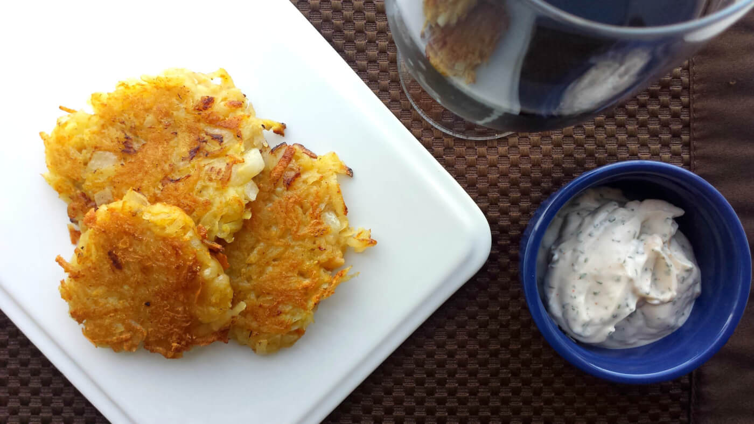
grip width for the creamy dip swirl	5.8cm
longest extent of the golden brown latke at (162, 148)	8.1cm
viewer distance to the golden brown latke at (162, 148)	25.5cm
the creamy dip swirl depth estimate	25.3cm
